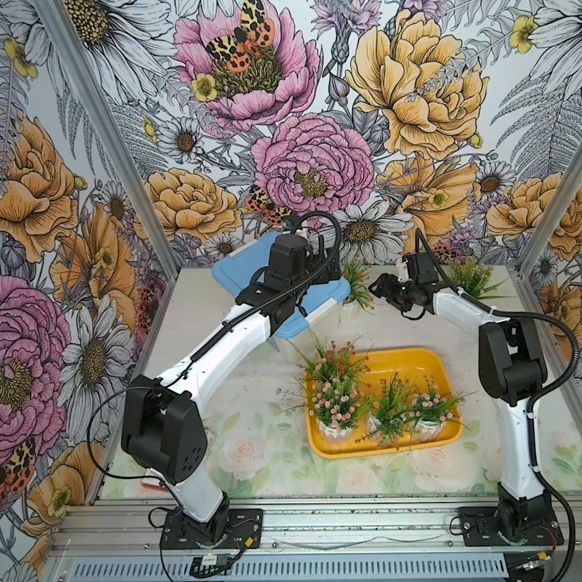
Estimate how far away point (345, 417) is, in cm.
74.4
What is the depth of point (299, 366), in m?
0.842
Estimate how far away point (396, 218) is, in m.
1.139
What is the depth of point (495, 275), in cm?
100.4
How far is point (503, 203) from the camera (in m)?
1.097
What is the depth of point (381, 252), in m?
1.243
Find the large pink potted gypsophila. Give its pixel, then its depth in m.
(335, 401), 0.783 m
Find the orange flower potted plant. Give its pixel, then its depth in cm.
(391, 414), 75.9 cm
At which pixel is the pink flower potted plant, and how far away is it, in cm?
(431, 411), 77.0 cm
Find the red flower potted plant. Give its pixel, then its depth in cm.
(347, 359), 87.8 cm
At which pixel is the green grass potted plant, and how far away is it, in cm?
(480, 280), 99.4 cm
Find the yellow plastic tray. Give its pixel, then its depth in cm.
(417, 367), 97.5 cm
